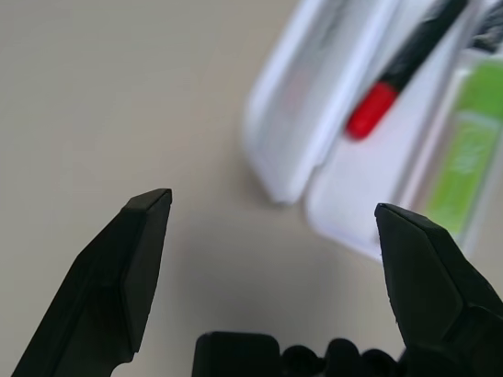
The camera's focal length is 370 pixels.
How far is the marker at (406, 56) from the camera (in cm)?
23.1
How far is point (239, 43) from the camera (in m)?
0.250
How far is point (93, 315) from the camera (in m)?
0.075
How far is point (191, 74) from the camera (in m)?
0.247
